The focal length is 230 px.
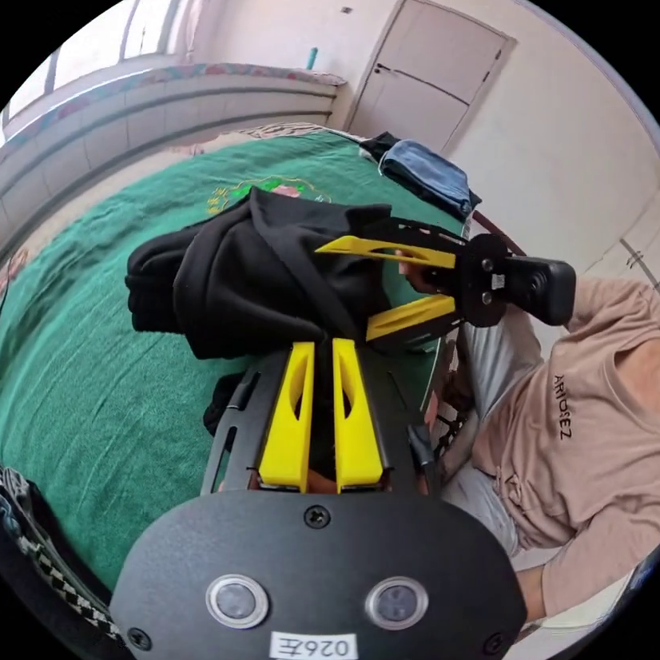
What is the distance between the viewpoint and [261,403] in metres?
0.081

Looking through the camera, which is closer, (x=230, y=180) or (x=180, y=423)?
(x=180, y=423)

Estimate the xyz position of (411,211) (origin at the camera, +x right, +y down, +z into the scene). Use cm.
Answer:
(29.6, -43.1, 72.8)

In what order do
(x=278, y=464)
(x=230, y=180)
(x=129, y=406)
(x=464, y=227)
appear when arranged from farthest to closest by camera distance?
1. (x=464, y=227)
2. (x=230, y=180)
3. (x=129, y=406)
4. (x=278, y=464)

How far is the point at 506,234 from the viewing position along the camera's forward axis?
2373 mm

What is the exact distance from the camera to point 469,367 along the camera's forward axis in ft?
1.870

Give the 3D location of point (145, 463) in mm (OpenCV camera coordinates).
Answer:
(-235, 167, 195)

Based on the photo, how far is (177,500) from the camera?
0.187 metres

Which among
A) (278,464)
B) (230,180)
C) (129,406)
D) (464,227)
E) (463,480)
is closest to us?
(278,464)

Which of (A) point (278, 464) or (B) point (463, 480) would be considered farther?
(B) point (463, 480)

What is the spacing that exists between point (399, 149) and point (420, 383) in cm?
106.6

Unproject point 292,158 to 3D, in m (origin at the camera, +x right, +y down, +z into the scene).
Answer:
(-0.132, -0.636, 0.694)

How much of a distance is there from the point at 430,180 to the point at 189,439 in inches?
47.43

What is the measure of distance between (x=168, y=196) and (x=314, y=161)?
21.27 inches

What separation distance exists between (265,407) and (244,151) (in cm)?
90.7

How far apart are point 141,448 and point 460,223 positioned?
4.048 ft

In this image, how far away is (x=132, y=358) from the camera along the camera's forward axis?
9.89 inches

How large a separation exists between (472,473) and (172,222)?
34.92 inches

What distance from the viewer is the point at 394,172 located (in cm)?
84.1

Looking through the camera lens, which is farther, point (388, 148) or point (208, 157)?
point (388, 148)

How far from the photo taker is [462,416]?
57.9 cm

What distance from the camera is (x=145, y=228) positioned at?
0.377m

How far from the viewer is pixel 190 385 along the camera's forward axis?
0.867 feet
